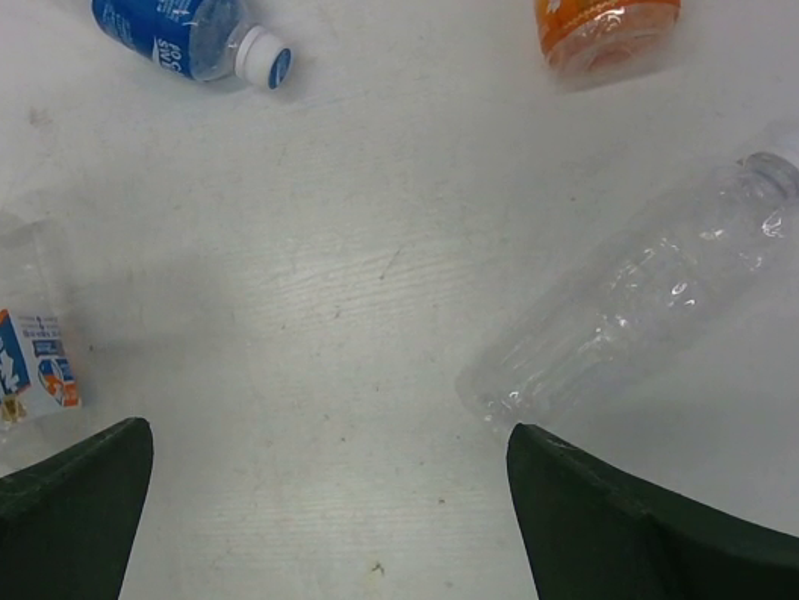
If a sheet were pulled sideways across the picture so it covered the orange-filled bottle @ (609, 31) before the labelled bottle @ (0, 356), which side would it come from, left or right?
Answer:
right
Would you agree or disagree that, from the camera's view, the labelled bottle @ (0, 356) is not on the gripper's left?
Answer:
disagree
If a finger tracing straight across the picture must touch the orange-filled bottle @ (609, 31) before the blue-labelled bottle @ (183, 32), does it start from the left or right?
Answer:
right
